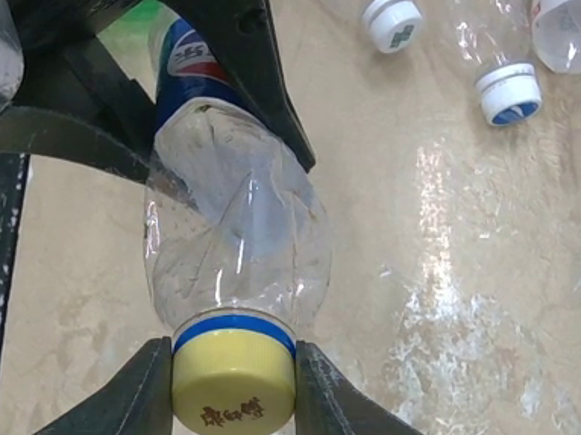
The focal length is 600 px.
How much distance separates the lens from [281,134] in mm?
200

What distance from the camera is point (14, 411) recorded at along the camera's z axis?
0.34 metres

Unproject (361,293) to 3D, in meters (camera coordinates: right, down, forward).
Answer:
(0.040, 0.044, 0.343)

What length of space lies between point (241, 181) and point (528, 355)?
0.23 m

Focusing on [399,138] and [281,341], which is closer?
[281,341]

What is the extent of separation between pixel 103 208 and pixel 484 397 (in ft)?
0.84

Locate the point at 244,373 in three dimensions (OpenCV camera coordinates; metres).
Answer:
(-0.010, 0.033, 0.124)

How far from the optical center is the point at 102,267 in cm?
36.8

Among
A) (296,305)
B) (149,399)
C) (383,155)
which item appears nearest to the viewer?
(149,399)

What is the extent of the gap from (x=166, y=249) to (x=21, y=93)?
0.06 meters

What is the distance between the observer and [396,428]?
90 millimetres

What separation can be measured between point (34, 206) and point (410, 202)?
24.3cm

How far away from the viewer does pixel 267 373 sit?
127mm

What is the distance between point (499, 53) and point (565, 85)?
0.169 feet

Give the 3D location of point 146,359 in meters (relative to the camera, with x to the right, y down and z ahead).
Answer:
(-0.031, 0.030, 0.124)

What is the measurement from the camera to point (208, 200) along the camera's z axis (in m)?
0.16

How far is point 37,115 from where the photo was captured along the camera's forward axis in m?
0.15

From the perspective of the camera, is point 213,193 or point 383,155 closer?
point 213,193

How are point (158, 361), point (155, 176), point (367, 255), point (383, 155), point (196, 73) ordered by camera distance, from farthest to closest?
1. point (383, 155)
2. point (367, 255)
3. point (196, 73)
4. point (155, 176)
5. point (158, 361)

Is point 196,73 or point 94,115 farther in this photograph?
point 196,73

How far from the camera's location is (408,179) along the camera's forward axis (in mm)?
365

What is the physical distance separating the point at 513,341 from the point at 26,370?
0.28 metres

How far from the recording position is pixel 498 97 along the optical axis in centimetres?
34.5
